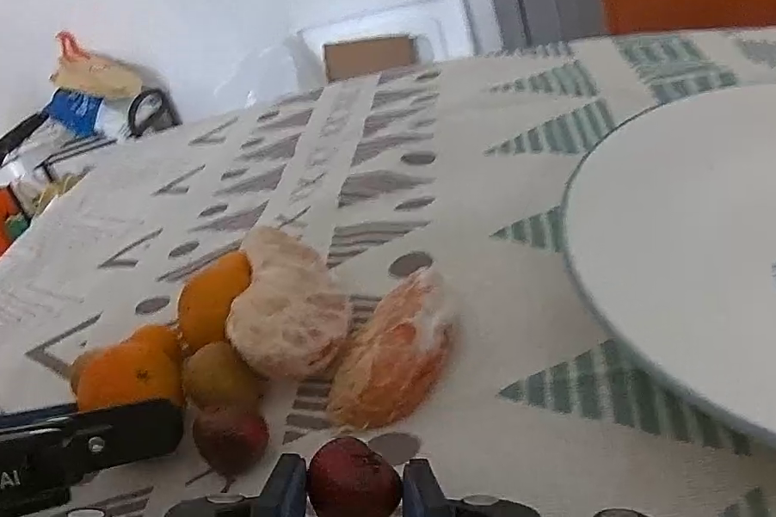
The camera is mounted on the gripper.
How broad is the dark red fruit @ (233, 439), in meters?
Around 0.024 m, I'd say.
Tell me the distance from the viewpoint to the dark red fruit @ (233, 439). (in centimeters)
Looks like 20.4 cm.
